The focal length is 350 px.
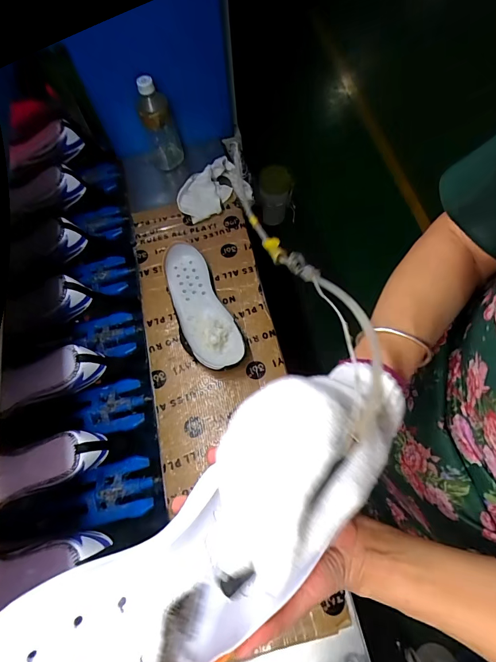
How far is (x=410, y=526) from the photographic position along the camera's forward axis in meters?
0.515

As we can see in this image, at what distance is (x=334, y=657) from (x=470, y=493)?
337mm

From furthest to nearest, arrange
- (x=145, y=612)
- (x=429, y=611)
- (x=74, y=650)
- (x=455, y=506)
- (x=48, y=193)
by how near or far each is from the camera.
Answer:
(x=48, y=193) → (x=455, y=506) → (x=429, y=611) → (x=145, y=612) → (x=74, y=650)

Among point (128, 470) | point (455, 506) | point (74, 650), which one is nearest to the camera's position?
point (74, 650)

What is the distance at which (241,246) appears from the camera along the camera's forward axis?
703 mm

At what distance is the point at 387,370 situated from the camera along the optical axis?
0.840 ft

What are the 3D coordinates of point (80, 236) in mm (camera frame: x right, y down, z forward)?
(-316, -179, 668)

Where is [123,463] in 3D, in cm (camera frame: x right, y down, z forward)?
(-21.1, 22.5, 60.0)

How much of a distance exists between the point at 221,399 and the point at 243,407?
0.382 m

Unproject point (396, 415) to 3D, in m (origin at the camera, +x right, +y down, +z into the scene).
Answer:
(0.102, 0.058, 0.242)

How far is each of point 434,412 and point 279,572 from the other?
0.230 metres

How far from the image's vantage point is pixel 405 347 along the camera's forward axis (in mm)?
275

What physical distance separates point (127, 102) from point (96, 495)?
0.681m

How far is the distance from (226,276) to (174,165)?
29.1cm

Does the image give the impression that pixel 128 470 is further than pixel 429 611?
Yes

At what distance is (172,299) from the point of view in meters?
0.644

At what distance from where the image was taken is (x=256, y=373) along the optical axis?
61.2 cm

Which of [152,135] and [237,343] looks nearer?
[237,343]

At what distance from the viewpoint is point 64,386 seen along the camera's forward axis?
55.5cm

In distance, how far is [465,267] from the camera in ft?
1.028

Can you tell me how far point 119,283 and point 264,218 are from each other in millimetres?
402

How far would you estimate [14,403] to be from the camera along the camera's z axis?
555 millimetres

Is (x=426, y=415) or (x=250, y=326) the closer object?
(x=426, y=415)
